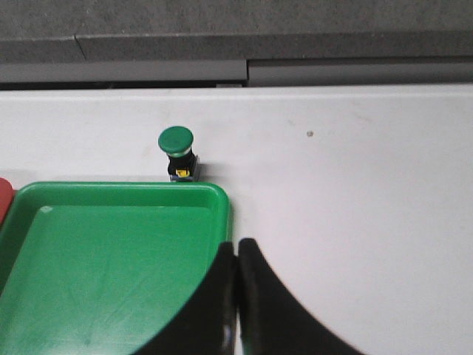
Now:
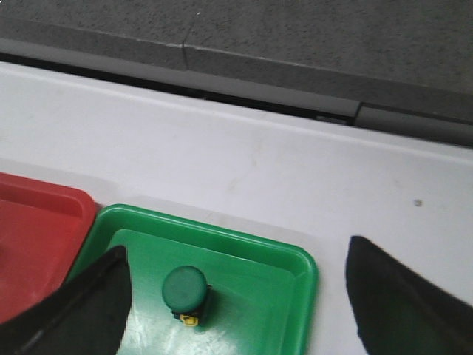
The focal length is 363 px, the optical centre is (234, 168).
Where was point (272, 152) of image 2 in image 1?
[179, 120]
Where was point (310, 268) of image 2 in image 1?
[221, 197]
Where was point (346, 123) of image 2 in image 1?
[242, 86]
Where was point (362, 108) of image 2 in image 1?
[250, 68]
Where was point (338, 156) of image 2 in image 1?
[237, 111]
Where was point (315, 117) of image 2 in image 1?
[215, 86]
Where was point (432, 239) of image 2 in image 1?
[322, 157]
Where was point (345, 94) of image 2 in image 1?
[227, 54]
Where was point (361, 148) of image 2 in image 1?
[255, 102]
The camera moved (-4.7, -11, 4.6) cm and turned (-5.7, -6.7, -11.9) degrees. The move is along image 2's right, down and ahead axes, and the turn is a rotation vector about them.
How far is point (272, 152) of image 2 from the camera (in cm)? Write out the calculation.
In image 1: (179, 120)
Lens distortion: small
Corrected for the turn = (179, 120) rotated by (5.7, 6.7, 11.9) degrees = (236, 77)
Shift in y = 77 − 152 = -75 px
Pixels from centre = 77 − 168 = -91 px
Depth = (focal length × move down − pixels from centre × move ahead) / shift = (363 × (-11) − (-91) × 4.6) / (-75) = (-3993 − (-418.6)) / (-75) = -3574.4 / (-75) = 47.7 cm
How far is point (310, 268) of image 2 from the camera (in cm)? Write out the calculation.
In image 1: (221, 197)
Lens distortion: small
Corrected for the turn = (221, 197) rotated by (5.7, 6.7, 11.9) degrees = (261, 162)
Shift in y = 162 − 268 = -106 px
Pixels from centre = 162 − 168 = -6 px
Depth = (focal length × move down − pixels from centre × move ahead) / shift = (363 × (-11) − (-6) × 4.6) / (-106) = (-3993 − (-27.6)) / (-106) = -3965.4 / (-106) = 37.4 cm
